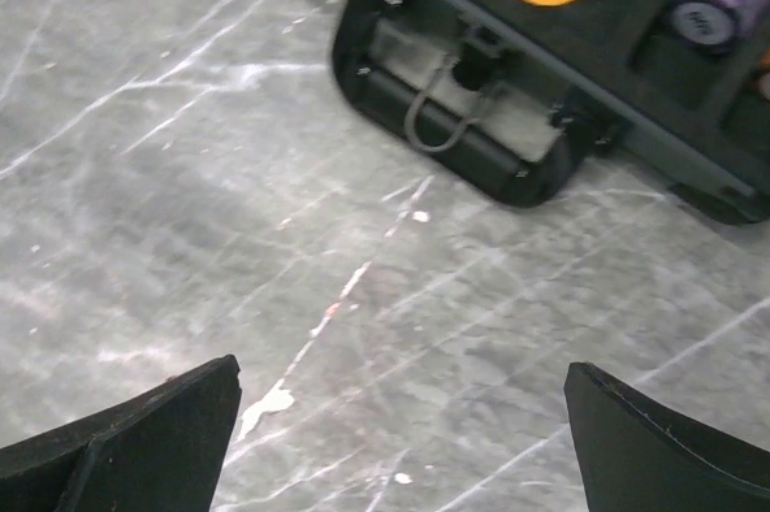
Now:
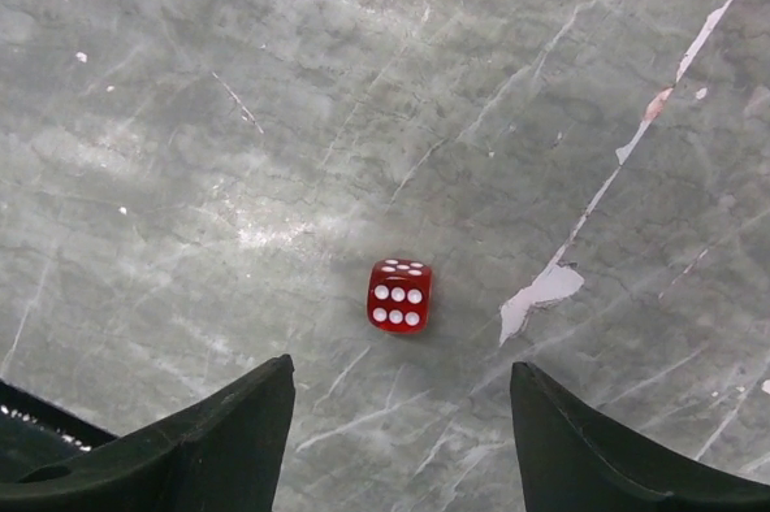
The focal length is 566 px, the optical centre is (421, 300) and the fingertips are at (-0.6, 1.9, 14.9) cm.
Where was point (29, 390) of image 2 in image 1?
out of view
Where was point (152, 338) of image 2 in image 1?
[27, 411]
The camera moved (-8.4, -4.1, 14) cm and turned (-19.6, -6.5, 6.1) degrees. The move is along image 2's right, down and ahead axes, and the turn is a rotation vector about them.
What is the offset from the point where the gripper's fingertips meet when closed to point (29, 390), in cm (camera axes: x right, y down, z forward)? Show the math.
Same point in image 1: out of view, so can't triangulate
Estimated depth ≈ 20.1 cm
Right of the camera ≈ -14.1 cm
Down from the camera ≈ 3.3 cm
From the fingertips = (right, down, depth) − fingertips = (-14.1, 3.3, 20.1) − (-0.6, 1.9, 14.9) = (-13.5, 1.4, 5.2) cm
Is that point where the fingertips would close? no
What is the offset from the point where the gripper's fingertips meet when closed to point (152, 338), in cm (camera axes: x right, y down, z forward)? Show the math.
Same point in image 1: (27, 411)
Lens distortion: small
Corrected for the turn = (27, 411) rotated by (19.6, 6.5, -6.1) degrees = (125, 249)
Disparity in y = 249 − 338 = -89 px
Pixels from centre = 249 − 300 = -51 px
Depth = (focal length × move down − pixels from centre × move ahead) / disparity = (566 × (-4.1) − (-51) × 14) / (-89) = (-2320.6 − (-714)) / (-89) = -1606.6 / (-89) = 18.1 cm
Right of the camera = (x − centre x) × depth / focal length = (152 − 421) × 18.1 / 566 = -8.6 cm
Down from the camera = (y − centre y) × depth / focal length = (338 − 300) × 18.1 / 566 = 1.2 cm
From the fingertips = (right, down, depth) − fingertips = (-8.6, 1.2, 18.1) − (-0.6, 1.9, 14.9) = (-8.0, -0.7, 3.2) cm
Is that point where the fingertips would close? no
